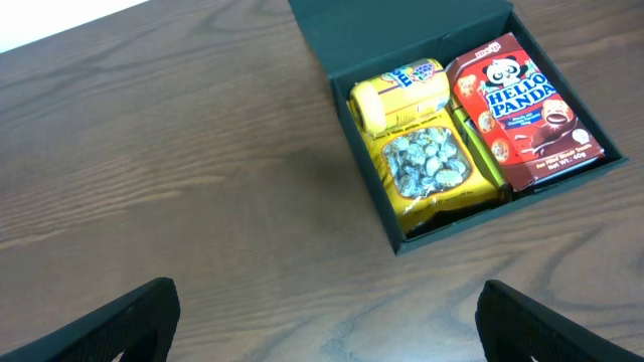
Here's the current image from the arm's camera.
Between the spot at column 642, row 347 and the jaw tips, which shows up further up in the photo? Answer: the jaw tips
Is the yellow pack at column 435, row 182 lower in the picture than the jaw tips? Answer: no
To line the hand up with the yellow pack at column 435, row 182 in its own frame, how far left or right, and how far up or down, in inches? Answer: right: 4.4, down: 2.9
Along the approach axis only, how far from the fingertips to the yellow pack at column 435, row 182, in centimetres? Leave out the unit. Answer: 22.4
